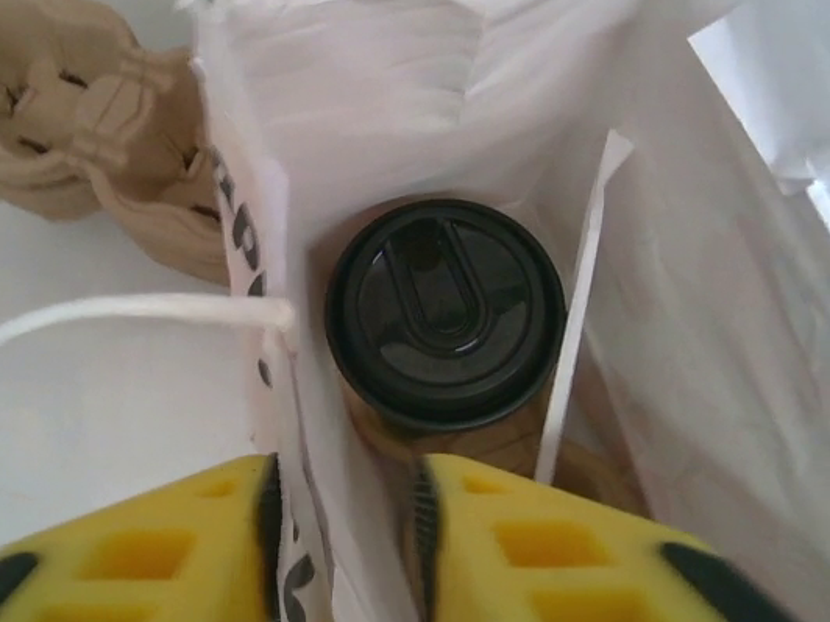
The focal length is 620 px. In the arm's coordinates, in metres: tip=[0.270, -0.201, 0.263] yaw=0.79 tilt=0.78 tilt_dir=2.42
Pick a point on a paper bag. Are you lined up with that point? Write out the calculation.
Paper bag: at (367, 70)
Spot straight below the gripper: (373, 471)
Gap right in the picture ≈ 0.004 m
Gap up in the picture ≈ 0.088 m
Picture right, in the arm's axes = (cos(yaw), sin(yaw)) = (cos(0.79), sin(0.79)) = (0.704, 0.710)
Picture up, in the arm's axes = (-sin(yaw), cos(yaw)) = (-0.710, 0.704)
Move = gap right × picture right + gap up × picture up = 0.004 × (0.704, 0.710) + 0.088 × (-0.710, 0.704) = (-0.060, 0.065) m
Target = tip + move = (0.270, -0.201) + (-0.060, 0.065) = (0.210, -0.136) m
Length of the move = √((-0.060)² + 0.065²) = 0.088 m
Lined up (within 0.02 m)? 0.088 ≥ 0.02, so no
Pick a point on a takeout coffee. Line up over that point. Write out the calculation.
Takeout coffee: at (445, 312)
Spot straight below the gripper: (373, 471)
Gap right in the picture ≈ 0.028 m
Gap up in the picture ≈ 0.054 m
Picture right, in the arm's axes = (cos(yaw), sin(yaw)) = (cos(0.79), sin(0.79)) = (0.704, 0.710)
Picture up, in the arm's axes = (-sin(yaw), cos(yaw)) = (-0.710, 0.704)
Move = gap right × picture right + gap up × picture up = 0.028 × (0.704, 0.710) + 0.054 × (-0.710, 0.704) = (-0.019, 0.058) m
Target = tip + move = (0.270, -0.201) + (-0.019, 0.058) = (0.251, -0.143) m
Length of the move = √((-0.019)² + 0.058²) = 0.061 m
Lined up already (within 0.02 m)? 0.061 ≥ 0.02, so no
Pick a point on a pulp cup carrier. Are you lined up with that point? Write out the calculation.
Pulp cup carrier: at (72, 133)
Spot straight below the gripper: (373, 471)
Gap right in the picture ≈ -0.142 m
Gap up in the picture ≈ 0.158 m
Picture right, in the arm's axes = (cos(yaw), sin(yaw)) = (cos(0.79), sin(0.79)) = (0.704, 0.710)
Picture up, in the arm's axes = (-sin(yaw), cos(yaw)) = (-0.710, 0.704)
Move = gap right × picture right + gap up × picture up = -0.142 × (0.704, 0.710) + 0.158 × (-0.710, 0.704) = (-0.212, 0.010) m
Target = tip + move = (0.270, -0.201) + (-0.212, 0.010) = (0.058, -0.191) m
Length of the move = √((-0.212)² + 0.010²) = 0.212 m
Lined up (within 0.02 m)? 0.212 ≥ 0.02, so no
